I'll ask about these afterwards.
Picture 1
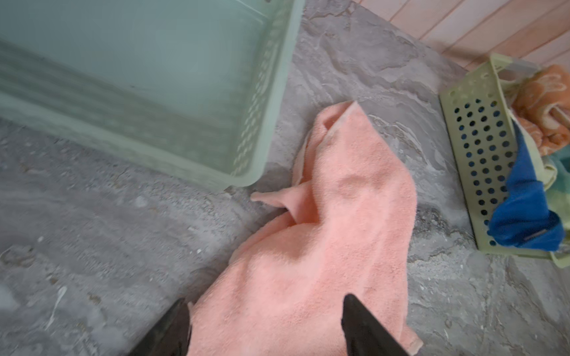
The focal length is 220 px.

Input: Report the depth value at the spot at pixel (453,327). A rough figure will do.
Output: About 34 cm.
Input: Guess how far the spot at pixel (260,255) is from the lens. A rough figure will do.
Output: Its depth is about 20 cm.
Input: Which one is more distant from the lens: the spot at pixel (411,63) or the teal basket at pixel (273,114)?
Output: It would be the spot at pixel (411,63).
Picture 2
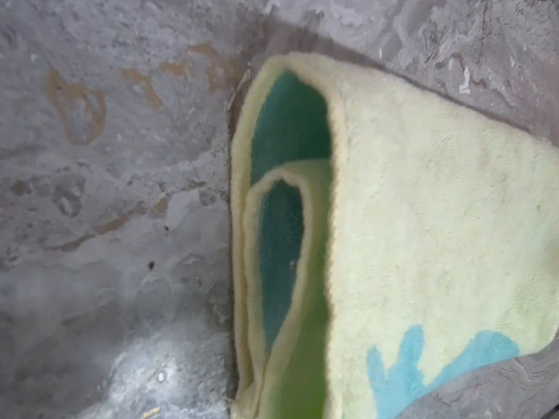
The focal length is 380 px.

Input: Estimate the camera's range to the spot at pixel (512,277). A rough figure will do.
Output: The depth is 23 cm.
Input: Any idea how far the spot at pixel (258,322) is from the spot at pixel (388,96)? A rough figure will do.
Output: 9 cm or so.
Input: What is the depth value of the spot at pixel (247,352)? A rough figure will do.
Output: Its depth is about 14 cm.
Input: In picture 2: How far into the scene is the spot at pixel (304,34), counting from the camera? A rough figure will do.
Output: Maybe 15 cm.
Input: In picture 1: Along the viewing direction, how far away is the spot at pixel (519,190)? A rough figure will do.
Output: Its depth is about 32 cm.
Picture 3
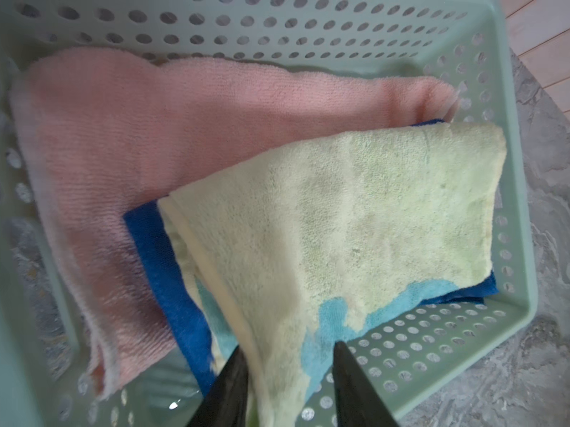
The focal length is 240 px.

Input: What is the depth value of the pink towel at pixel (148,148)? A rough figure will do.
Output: The pink towel at pixel (148,148) sits about 15 cm away.
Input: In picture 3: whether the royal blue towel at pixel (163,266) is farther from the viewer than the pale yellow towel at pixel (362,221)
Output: no
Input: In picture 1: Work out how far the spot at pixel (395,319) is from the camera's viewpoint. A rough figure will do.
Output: Approximately 26 cm.
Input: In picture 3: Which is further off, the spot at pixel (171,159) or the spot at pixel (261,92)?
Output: The spot at pixel (261,92) is farther.
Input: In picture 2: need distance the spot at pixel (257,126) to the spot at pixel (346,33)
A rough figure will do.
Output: Approximately 6 cm.
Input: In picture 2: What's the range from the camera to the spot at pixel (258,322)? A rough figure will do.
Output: Somewhere near 13 cm.
